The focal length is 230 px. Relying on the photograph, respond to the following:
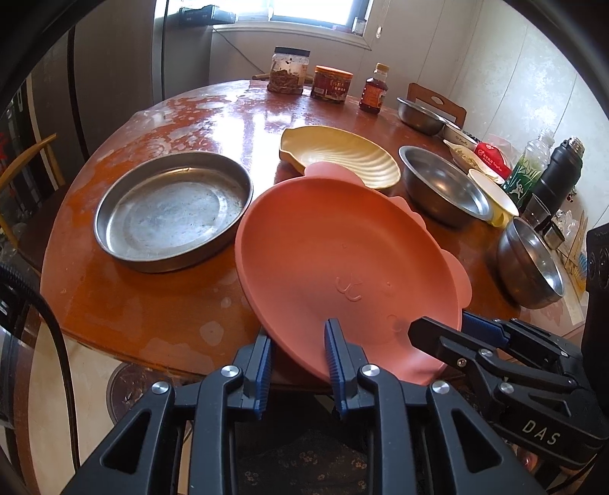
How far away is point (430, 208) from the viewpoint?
228mm

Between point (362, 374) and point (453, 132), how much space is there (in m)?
0.68

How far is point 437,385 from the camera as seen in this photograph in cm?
6.5

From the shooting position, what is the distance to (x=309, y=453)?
199mm

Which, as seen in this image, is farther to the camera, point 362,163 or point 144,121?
point 144,121

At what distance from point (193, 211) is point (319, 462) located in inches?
11.12

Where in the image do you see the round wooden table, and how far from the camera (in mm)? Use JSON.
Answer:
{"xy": [126, 301], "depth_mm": 123}

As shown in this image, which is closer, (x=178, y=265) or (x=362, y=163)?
(x=178, y=265)

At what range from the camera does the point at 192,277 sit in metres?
0.14

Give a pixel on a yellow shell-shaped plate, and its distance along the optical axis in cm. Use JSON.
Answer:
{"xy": [343, 156], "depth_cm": 27.7}

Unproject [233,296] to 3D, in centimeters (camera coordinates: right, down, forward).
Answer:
(-4.4, 1.9, 14.3)

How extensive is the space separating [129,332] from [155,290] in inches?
1.34

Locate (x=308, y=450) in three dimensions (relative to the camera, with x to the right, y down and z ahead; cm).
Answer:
(0.7, 20.8, 20.4)

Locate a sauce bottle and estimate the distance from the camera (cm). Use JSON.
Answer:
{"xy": [375, 90], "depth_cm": 45.7}

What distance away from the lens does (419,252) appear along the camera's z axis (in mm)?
162

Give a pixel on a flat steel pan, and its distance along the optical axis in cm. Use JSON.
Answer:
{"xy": [171, 209], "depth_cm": 17.5}

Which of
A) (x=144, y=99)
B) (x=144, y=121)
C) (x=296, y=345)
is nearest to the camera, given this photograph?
(x=296, y=345)

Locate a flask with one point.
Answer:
[560,171]

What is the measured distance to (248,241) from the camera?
0.13 m

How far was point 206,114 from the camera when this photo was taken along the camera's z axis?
12.89 inches

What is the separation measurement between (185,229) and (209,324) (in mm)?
82

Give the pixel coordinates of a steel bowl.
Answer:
(442, 187)

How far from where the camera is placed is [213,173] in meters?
0.20
